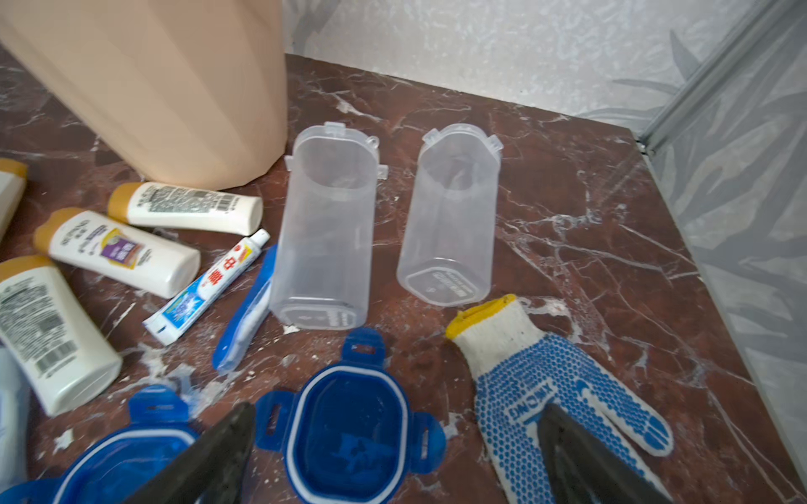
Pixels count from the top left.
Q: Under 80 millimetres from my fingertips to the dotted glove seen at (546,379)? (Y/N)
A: N
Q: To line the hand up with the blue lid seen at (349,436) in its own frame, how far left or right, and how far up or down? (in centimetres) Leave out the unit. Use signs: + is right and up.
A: -3.1, -10.5
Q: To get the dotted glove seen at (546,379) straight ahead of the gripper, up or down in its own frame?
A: down
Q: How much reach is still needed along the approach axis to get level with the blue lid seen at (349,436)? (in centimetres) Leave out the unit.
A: 5.9
